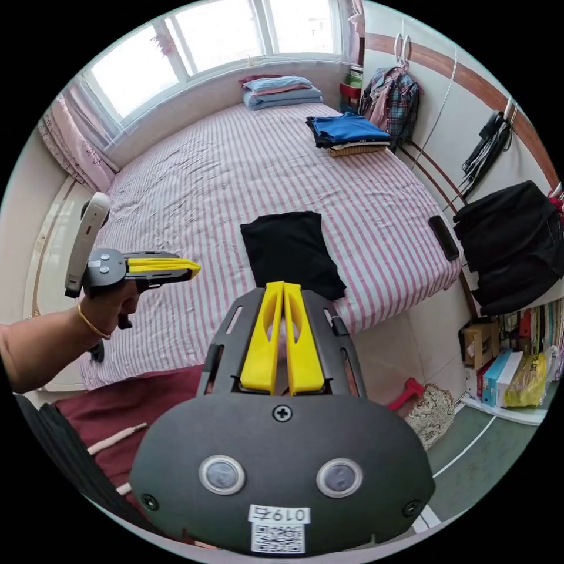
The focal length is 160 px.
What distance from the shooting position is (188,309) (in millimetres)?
586

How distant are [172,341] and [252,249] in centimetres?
49.1

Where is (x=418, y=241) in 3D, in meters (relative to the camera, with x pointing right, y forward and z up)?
(0.542, 0.520, 0.180)

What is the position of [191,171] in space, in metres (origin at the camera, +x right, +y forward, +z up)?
(-0.580, 0.779, 0.715)

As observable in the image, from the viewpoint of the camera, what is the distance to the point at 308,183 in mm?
647

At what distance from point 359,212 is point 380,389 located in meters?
1.092

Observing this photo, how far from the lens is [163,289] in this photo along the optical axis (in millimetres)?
619

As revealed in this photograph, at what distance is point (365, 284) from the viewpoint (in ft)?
1.677

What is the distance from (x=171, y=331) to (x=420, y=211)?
47.17 inches

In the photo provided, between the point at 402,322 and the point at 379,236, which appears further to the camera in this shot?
the point at 402,322

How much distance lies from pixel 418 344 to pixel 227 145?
1.923m

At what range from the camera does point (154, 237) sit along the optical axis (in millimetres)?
703

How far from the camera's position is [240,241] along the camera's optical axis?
61.1 centimetres

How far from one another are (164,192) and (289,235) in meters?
0.895

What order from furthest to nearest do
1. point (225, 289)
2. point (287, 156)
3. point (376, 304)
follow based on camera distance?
point (287, 156)
point (225, 289)
point (376, 304)

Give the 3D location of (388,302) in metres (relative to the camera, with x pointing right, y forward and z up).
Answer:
(0.359, 0.499, -0.054)

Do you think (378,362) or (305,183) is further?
(378,362)

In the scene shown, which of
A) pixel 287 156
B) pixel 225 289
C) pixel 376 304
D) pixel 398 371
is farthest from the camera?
pixel 398 371

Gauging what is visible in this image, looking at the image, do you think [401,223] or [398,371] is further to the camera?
[398,371]

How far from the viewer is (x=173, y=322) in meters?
0.582

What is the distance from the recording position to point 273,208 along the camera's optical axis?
2.093ft

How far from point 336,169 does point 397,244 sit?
0.454 m

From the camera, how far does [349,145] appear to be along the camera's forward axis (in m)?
0.600
